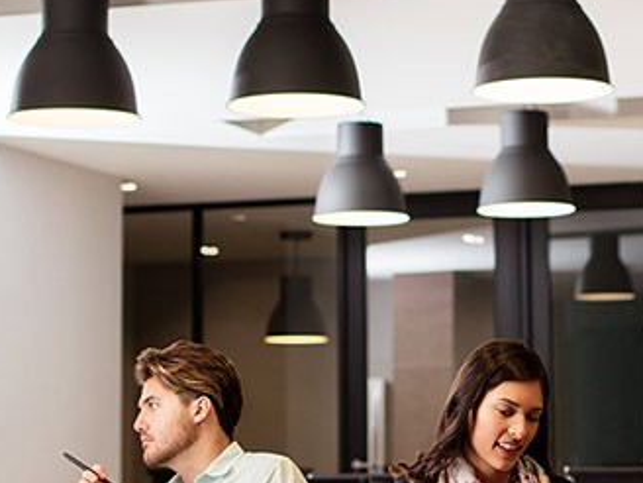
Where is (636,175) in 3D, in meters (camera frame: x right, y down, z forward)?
(1.88, -0.39, 10.96)

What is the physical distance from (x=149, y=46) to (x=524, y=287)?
14.8 ft

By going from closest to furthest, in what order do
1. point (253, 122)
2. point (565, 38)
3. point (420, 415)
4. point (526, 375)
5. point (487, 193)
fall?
point (526, 375) → point (565, 38) → point (487, 193) → point (253, 122) → point (420, 415)

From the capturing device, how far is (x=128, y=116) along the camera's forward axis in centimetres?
554

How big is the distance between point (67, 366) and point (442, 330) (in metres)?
2.62

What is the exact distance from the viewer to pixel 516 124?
7.96 meters

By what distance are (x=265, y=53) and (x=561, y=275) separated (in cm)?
628

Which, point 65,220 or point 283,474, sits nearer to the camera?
point 283,474

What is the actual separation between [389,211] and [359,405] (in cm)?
412

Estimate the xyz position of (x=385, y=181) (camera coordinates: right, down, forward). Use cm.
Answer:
(27, -26, 802)

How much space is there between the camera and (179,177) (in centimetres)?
1103

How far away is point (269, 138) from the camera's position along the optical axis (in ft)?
31.8

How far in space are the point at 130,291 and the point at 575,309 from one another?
3207 millimetres

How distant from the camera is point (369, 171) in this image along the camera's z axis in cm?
802

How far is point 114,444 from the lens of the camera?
35.5 ft

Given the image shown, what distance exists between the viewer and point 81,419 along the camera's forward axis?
10.3m

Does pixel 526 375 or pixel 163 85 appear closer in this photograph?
pixel 526 375

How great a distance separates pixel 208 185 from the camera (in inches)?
449

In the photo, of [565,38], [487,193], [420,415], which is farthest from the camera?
[420,415]

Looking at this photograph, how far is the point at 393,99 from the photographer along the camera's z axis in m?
8.57

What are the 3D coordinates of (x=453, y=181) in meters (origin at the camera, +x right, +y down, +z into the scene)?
(0.80, -0.36, 11.27)

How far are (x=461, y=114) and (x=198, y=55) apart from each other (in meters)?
1.79
